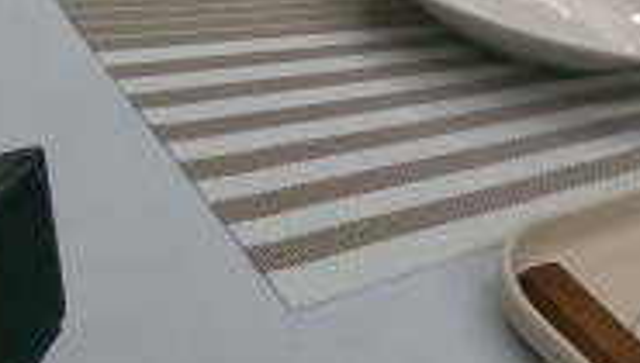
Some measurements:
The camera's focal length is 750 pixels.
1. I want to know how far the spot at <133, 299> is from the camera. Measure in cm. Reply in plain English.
Looks like 19.4 centimeters.
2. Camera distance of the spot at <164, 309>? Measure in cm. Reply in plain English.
About 19.3 centimeters from the camera.
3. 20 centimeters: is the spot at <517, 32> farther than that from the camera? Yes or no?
Yes.
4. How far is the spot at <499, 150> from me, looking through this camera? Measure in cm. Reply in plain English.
Estimated at 28.8 centimeters.
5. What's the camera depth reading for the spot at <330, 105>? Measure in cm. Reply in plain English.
The spot at <330, 105> sits about 29.4 centimeters away.
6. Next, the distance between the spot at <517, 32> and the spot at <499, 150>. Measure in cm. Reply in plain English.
About 5.4 centimeters apart.
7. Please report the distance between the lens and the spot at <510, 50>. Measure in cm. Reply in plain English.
34.1 centimeters.
